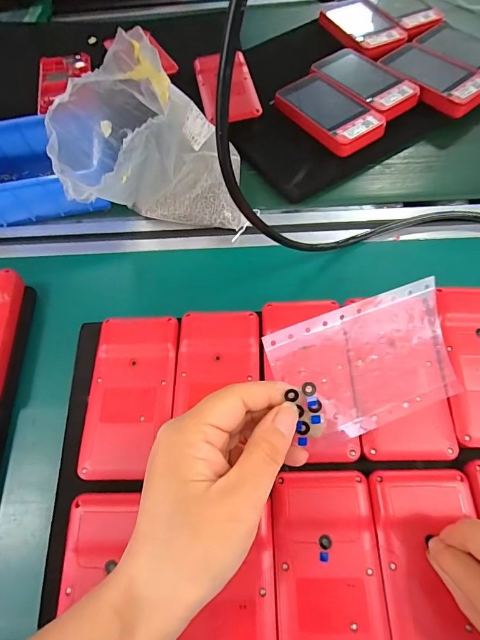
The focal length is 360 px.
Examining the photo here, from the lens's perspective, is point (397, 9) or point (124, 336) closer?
point (124, 336)

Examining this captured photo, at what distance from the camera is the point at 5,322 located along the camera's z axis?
0.298 meters

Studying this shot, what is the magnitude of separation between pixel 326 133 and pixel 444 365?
0.914 feet

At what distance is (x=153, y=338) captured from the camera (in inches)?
11.13

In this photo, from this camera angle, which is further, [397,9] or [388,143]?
[397,9]

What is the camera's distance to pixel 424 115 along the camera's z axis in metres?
0.409

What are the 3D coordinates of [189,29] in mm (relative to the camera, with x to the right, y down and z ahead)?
(-67, -388, 484)

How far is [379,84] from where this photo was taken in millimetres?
402

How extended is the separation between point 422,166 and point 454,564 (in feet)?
1.209

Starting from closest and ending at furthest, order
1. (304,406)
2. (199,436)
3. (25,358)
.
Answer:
(199,436)
(304,406)
(25,358)

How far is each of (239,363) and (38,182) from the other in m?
0.261

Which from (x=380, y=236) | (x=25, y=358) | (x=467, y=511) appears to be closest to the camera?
(x=467, y=511)

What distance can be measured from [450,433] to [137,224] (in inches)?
13.00

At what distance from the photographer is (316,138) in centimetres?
38.4

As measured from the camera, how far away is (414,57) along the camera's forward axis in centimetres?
42.4

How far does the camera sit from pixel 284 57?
453 millimetres

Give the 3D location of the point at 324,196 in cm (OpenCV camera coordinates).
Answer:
(8.8, -12.8, 37.7)

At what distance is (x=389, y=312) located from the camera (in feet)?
0.649

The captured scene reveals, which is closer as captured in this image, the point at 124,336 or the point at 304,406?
the point at 304,406

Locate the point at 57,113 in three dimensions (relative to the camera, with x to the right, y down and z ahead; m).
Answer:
(-0.146, -0.165, 0.288)

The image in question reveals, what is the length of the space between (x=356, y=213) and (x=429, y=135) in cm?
14.9

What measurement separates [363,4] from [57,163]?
468 mm

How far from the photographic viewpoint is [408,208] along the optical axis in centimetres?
35.9
